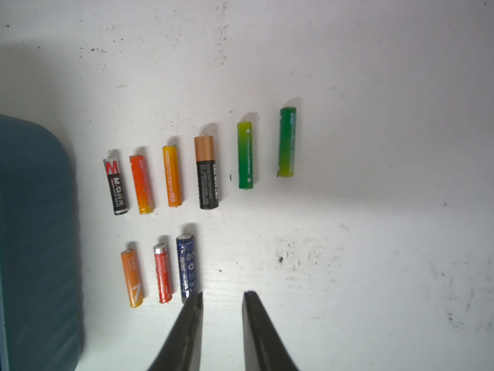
(1) What is the two-direction offset between the gripper axis and the small orange battery @ [137, 160]?
1: left by 6.0cm, up by 3.4cm 2: right by 6.0cm, down by 3.4cm 3: right by 6.0cm, up by 3.4cm 4: left by 6.0cm, down by 3.4cm
Solution: 1
(2) quick check: the dark blue battery @ [184, 241] left or right of the tool tip
1: left 2: right
Solution: 1
